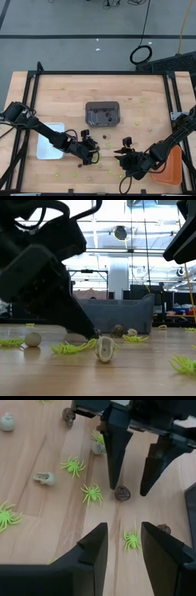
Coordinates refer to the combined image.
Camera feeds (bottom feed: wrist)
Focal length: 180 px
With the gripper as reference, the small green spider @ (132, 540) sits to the right.
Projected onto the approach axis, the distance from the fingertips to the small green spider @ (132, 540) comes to 94 mm.
